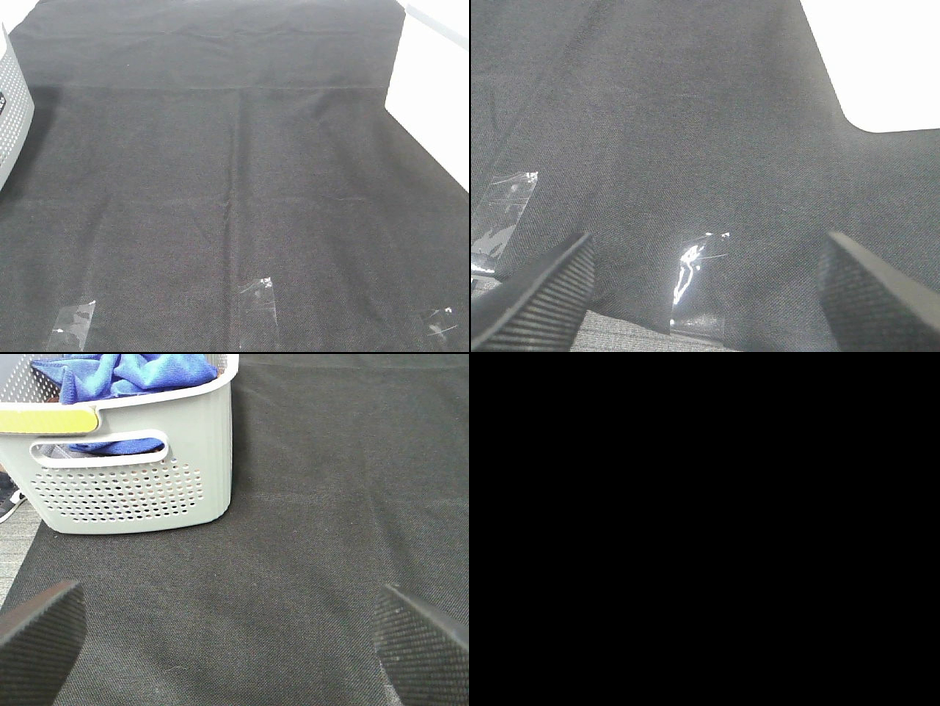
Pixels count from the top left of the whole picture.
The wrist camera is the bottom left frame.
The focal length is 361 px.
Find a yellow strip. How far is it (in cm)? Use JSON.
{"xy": [48, 420], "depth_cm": 29.2}
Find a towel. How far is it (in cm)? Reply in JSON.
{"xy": [124, 372], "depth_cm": 51.0}
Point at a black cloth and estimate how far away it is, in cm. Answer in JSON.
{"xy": [329, 502], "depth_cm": 47.1}
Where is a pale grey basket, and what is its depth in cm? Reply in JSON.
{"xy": [131, 493], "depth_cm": 38.7}
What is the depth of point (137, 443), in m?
0.347
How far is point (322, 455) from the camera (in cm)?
53.0
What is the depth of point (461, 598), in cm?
37.9
